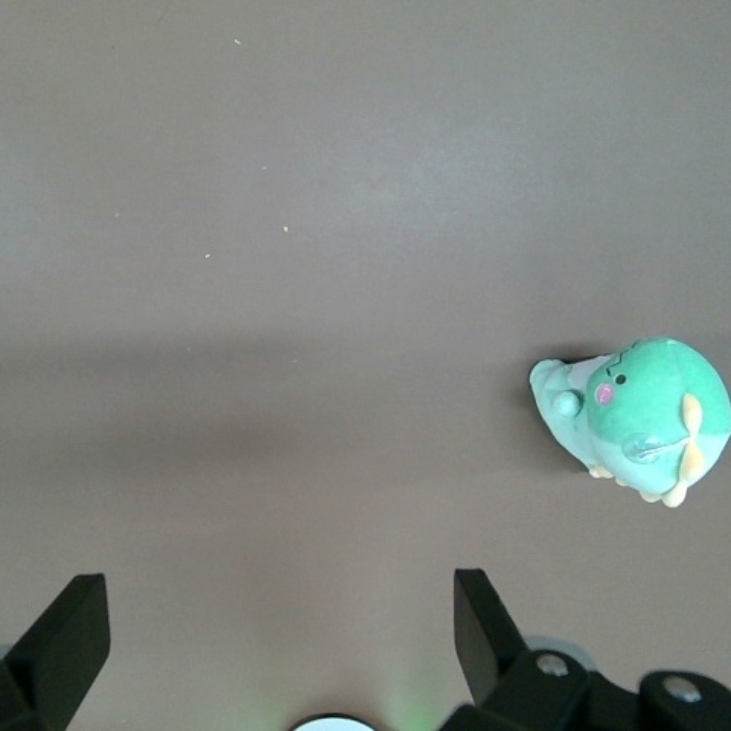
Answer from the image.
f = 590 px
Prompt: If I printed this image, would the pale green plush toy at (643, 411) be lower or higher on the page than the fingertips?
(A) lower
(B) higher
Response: B

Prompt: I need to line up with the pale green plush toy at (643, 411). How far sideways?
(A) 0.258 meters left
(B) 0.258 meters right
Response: B

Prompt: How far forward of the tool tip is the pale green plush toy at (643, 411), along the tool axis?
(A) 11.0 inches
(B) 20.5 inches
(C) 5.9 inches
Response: A

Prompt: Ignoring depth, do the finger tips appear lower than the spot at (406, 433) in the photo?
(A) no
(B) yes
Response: B

